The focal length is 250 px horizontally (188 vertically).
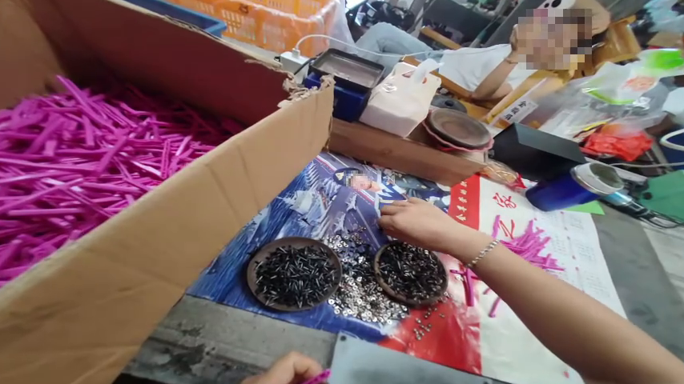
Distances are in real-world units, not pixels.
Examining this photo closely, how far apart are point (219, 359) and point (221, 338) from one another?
2.4 centimetres

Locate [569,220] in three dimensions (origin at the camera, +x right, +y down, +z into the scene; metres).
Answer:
(0.494, 0.082, 0.547)

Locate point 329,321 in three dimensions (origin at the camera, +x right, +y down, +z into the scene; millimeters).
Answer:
(-15, 210, 304)

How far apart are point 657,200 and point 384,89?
0.82m

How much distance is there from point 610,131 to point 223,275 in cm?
105.3

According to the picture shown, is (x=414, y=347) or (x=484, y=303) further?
(x=484, y=303)

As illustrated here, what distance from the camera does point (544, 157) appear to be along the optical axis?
537mm

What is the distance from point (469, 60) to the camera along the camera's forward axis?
118.8cm

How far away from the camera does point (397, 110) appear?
0.38 meters

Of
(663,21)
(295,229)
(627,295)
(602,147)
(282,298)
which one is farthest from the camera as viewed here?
(663,21)

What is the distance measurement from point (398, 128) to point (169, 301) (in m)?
0.40

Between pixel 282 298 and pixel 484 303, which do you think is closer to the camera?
pixel 282 298

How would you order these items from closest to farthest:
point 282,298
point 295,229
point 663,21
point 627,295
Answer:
point 282,298 < point 295,229 < point 627,295 < point 663,21

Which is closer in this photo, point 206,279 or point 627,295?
point 206,279

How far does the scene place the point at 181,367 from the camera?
0.25 metres

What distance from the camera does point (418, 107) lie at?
0.37m

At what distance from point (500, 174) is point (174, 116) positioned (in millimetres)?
606

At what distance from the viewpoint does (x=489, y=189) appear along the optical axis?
0.54 m

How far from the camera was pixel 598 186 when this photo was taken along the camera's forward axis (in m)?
0.45

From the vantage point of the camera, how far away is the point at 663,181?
65.5cm

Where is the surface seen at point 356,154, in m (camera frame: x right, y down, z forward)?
(0.029, -0.096, 0.492)

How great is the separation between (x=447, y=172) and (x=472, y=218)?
0.12m

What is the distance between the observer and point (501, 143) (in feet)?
1.85
